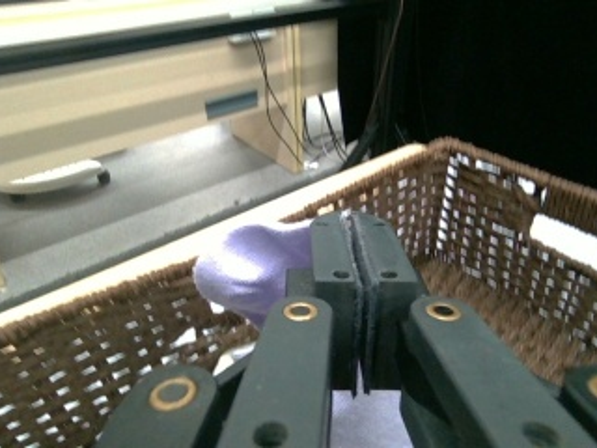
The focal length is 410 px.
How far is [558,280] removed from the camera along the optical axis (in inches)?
11.69

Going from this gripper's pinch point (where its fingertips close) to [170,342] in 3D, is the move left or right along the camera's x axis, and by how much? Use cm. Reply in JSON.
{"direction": "left", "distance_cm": 9.0}

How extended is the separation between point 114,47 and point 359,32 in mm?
864

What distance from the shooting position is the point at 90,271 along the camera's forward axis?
1373 millimetres

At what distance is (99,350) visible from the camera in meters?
0.22

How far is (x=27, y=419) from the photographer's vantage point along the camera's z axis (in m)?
0.21

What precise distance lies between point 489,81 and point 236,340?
1.34 metres

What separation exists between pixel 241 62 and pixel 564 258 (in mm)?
1371

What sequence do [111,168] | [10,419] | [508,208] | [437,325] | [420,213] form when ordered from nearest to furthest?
[437,325], [10,419], [508,208], [420,213], [111,168]

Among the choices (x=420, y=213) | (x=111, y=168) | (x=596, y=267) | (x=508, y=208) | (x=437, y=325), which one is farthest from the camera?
(x=111, y=168)

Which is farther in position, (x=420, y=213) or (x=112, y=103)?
(x=112, y=103)

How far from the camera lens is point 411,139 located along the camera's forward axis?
164.2cm

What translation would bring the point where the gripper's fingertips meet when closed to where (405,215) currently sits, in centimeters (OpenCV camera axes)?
(7.9, -1.5, 22.8)

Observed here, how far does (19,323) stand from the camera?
19.4 centimetres

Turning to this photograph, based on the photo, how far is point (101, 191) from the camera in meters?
1.77

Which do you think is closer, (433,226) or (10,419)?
(10,419)

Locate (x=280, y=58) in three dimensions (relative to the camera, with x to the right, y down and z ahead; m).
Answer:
(-0.066, -0.627, 1.537)

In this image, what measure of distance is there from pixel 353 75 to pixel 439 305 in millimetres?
1593

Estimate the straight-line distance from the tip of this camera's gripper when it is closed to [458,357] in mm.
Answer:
56

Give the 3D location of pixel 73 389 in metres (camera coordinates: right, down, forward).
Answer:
(-0.124, 0.091, 0.224)

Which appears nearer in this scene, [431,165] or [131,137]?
[431,165]

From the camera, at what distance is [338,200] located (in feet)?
0.96

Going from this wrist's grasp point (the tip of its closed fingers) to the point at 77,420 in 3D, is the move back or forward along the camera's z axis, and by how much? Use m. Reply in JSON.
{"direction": "forward", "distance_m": 0.121}

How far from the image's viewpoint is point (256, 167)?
6.191 feet

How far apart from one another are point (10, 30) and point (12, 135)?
0.28 metres

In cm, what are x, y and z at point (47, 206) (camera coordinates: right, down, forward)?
(-103.8, -7.3, 168.3)

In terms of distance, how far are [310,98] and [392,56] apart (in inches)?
19.02
